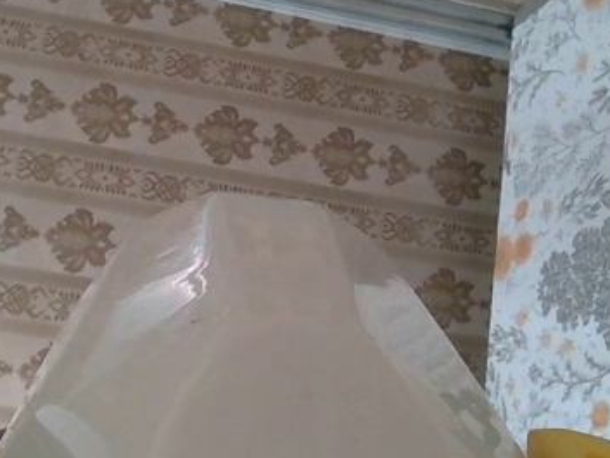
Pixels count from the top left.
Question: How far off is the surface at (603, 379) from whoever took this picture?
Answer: The surface at (603, 379) sits about 52.2cm away.

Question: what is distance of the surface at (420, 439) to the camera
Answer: 8.0cm, roughly.

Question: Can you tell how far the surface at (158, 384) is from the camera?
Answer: That's 7.9cm.

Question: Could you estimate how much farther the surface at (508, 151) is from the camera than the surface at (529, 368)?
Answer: 10.2cm, approximately.

